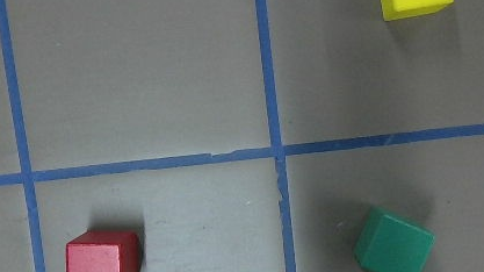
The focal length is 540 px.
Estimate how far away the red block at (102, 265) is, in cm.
49.6
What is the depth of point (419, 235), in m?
0.452
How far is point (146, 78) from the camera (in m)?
0.500
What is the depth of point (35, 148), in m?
0.509
